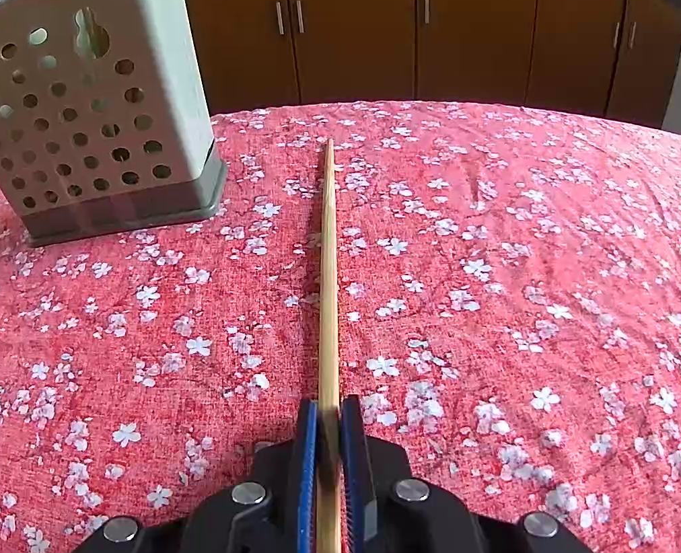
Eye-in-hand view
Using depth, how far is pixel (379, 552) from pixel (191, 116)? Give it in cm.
Approx. 19.2 cm

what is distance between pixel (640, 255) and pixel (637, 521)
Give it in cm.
Approx. 14.0 cm

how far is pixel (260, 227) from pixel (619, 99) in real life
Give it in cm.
Approx. 172.3 cm

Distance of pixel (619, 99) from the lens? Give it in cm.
Approx. 127.4 cm

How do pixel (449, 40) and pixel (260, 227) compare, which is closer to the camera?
Pixel (260, 227)

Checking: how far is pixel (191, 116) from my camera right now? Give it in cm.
Approx. 18.2 cm

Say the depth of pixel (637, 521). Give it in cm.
Approx. 9.1 cm

